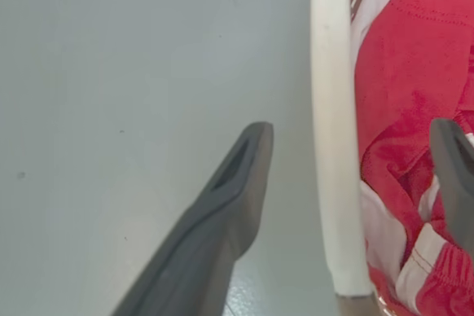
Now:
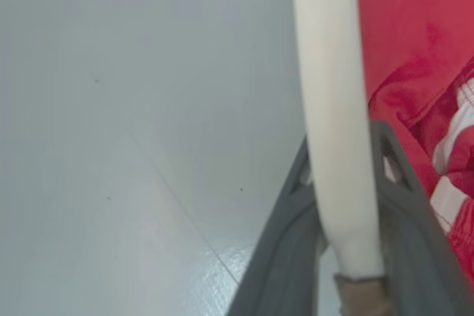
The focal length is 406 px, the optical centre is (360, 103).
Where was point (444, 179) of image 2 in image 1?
[427, 226]
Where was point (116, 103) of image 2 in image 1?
[143, 149]
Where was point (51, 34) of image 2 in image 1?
[90, 87]
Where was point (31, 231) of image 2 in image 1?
[59, 262]
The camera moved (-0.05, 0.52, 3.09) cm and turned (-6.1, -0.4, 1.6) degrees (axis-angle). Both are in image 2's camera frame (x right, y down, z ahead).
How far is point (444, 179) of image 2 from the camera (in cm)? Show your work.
Same point in image 1: (427, 226)
Lens distortion: small
Without the rotation = (427, 226) rotated by (6.1, 0.4, -1.6) degrees = (431, 178)
Disparity in x = 431 − 444 = -13 px
Pixels from centre = 431 − 360 = 71 px
Depth = (focal length × move right − pixels from centre × move ahead) / disparity = (406 × (-0.05) − 71 × 3.09) / (-13) = (-20.3 − 219.39) / (-13) = -239.69 / (-13) = 18.4 cm
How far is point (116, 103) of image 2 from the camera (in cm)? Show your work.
Same point in image 1: (143, 149)
Lens distortion: small
Without the rotation = (143, 149) rotated by (6.1, 0.4, -1.6) degrees = (149, 111)
Disparity in x = 149 − 116 = 33 px
Pixels from centre = 149 − 360 = -211 px
Depth = (focal length × move right − pixels from centre × move ahead) / disparity = (406 × (-0.05) − (-211) × 3.09) / 33 = (-20.3 − (-651.99)) / 33 = 631.69 / 33 = 19.1 cm
